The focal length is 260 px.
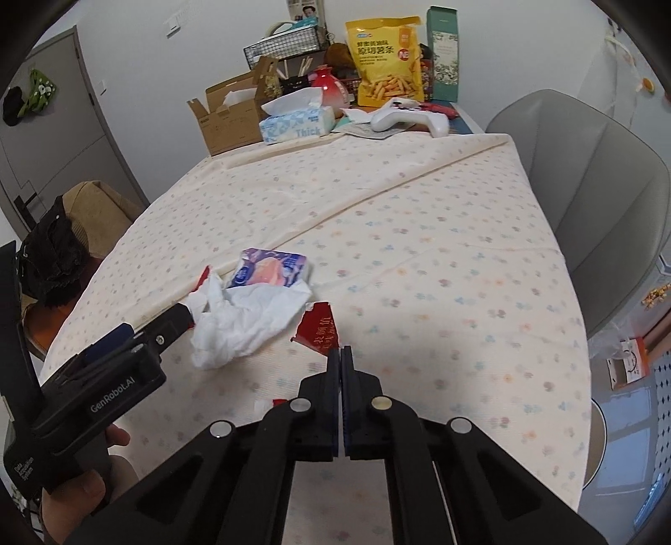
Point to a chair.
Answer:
[595, 201]

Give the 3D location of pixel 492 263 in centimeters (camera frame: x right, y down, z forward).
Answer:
(14.6, -2.2, 20.8)

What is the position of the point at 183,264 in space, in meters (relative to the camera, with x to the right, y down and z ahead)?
(-0.187, -0.029, 0.278)

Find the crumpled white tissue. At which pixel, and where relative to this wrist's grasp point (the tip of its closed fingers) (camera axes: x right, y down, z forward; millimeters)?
[248, 320], offset (-67, -11, 57)

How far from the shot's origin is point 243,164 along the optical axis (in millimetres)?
428

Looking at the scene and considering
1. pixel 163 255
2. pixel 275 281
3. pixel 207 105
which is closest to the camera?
pixel 275 281

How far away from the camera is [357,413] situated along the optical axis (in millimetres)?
77

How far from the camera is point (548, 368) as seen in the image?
139mm

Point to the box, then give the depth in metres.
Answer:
(226,117), 0.458 metres

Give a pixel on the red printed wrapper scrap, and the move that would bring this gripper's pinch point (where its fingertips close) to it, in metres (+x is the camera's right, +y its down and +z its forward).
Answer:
(317, 330), offset (-0.010, -0.015, 0.003)

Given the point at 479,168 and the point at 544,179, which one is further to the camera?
the point at 544,179

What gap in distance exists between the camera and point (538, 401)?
127 mm

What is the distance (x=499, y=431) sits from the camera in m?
0.125

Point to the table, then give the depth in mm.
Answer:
(461, 260), 216 mm

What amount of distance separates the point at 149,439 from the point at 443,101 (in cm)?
100.2

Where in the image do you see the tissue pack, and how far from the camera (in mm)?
(268, 268), 218 mm

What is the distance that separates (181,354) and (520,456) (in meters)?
0.284

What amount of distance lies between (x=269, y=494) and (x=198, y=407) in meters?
0.164

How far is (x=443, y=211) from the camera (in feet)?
0.857

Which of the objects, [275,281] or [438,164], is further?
[438,164]

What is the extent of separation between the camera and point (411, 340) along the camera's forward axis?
0.179 metres

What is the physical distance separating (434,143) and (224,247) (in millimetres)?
324

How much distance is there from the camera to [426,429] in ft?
0.231
